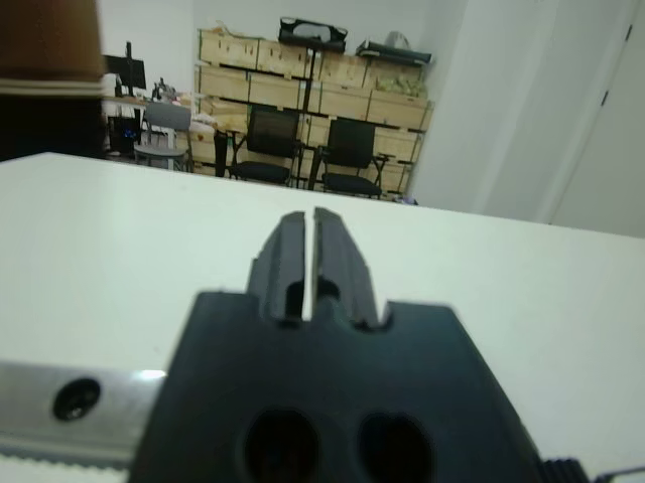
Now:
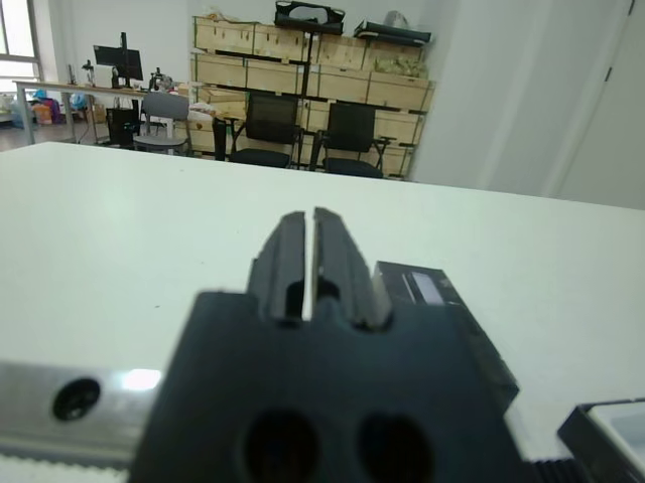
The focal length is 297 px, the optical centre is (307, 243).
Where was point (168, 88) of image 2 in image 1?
[171, 98]
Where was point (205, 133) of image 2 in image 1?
[206, 144]
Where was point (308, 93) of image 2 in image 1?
[310, 108]
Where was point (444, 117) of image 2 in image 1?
[443, 136]
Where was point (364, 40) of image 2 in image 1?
[365, 59]
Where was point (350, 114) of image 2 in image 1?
[350, 130]
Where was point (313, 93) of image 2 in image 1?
[315, 108]
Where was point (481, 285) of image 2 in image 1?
[486, 326]
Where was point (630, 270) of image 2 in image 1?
[633, 307]
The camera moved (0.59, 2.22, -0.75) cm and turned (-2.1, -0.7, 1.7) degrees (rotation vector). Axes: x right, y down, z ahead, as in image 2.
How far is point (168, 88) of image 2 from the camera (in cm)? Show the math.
Same point in image 1: (171, 98)
Lens distortion: small
Corrected for the turn = (171, 98) rotated by (2.1, 0.7, -1.7) degrees = (168, 89)
Disparity in y = 89 − 88 = 1 px, too small to triangulate
Depth by eye ≈ 298.1 cm
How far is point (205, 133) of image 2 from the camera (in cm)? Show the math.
Same point in image 1: (206, 144)
Lens distortion: small
Corrected for the turn = (206, 144) rotated by (2.1, 0.7, -1.7) degrees = (206, 135)
Disparity in y = 135 − 133 = 2 px, too small to triangulate
Depth by eye ≈ 254.3 cm
